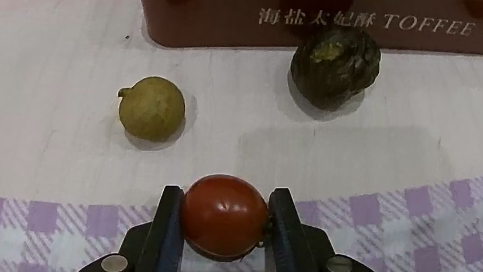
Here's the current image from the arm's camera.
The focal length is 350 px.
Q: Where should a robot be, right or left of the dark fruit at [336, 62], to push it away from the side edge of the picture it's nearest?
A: right
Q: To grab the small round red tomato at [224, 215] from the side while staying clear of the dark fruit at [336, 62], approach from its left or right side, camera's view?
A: left
